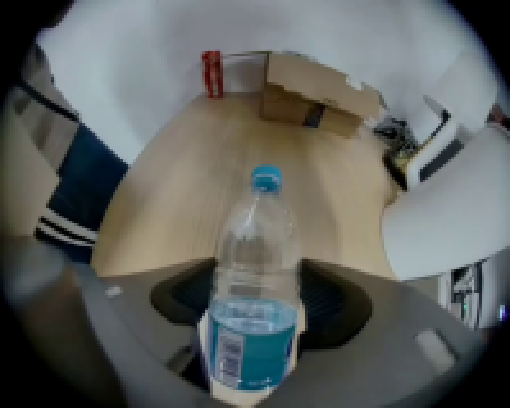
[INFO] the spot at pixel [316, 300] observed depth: 6.2 centimetres
